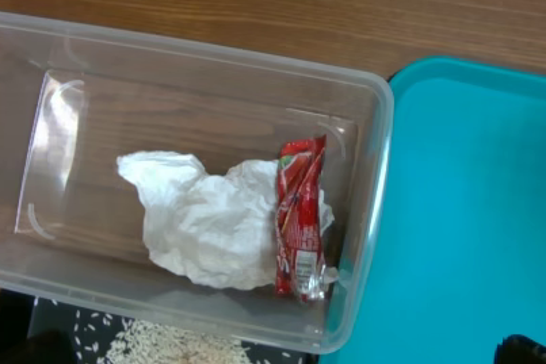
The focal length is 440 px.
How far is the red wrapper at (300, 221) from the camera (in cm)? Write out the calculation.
True size ≈ 12.7 cm
Opposite edges: (300, 141), (300, 298)
Size in pixels = 298 - 141 = 157 px
Depth = focal length * true size / size in pixels = 440 * 12.7 / 157 = 35.6 cm
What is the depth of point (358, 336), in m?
0.374
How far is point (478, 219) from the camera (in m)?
0.371
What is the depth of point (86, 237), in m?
0.396
